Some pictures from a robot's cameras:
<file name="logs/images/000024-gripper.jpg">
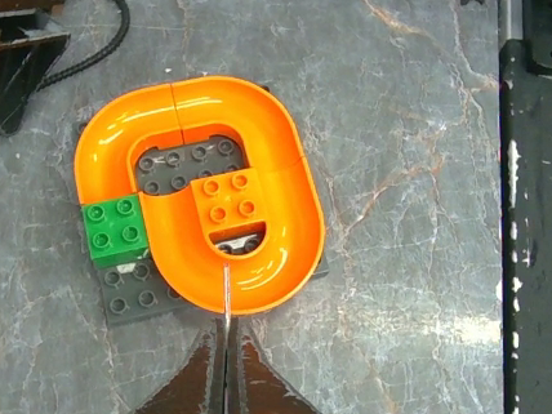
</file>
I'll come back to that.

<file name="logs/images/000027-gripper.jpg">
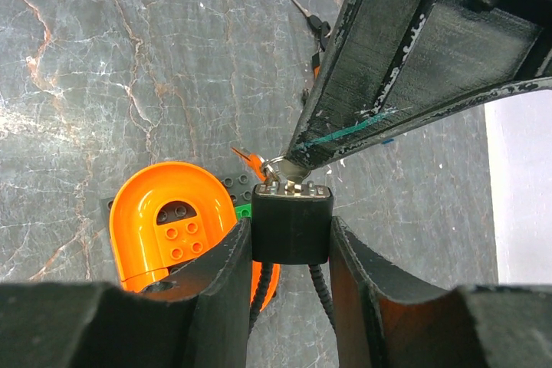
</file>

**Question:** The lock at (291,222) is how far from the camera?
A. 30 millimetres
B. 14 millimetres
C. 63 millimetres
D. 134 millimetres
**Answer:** D

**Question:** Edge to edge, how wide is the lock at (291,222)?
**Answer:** 32 millimetres.

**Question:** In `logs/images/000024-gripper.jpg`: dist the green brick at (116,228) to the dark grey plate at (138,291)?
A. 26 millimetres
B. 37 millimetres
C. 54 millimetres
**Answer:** B

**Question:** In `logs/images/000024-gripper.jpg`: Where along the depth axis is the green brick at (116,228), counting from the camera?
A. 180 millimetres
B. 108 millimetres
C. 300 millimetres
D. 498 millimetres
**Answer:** C

